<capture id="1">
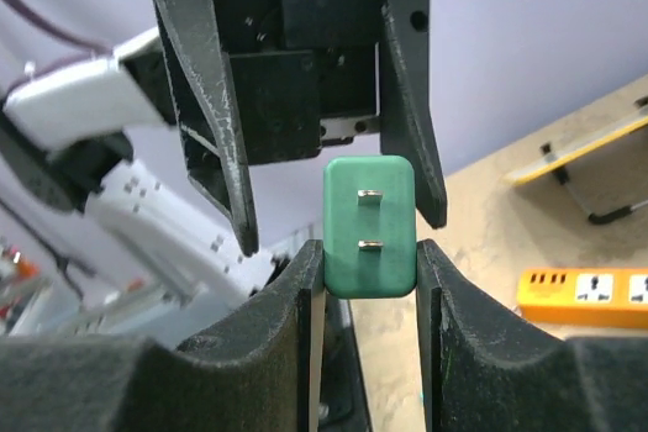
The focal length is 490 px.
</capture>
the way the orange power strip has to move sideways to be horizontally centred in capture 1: left.
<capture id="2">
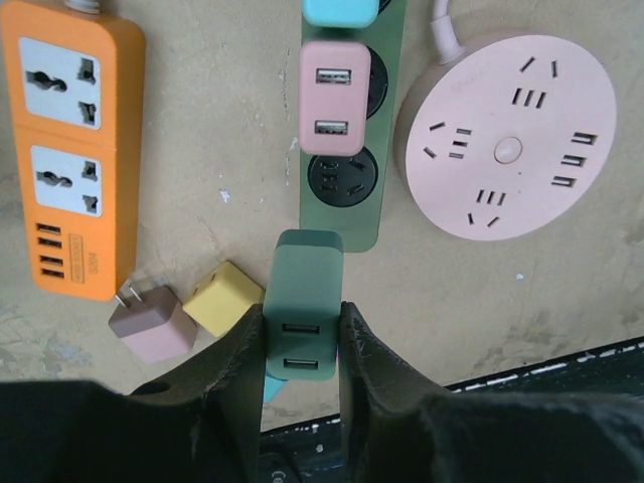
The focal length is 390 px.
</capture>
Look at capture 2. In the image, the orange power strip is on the left.
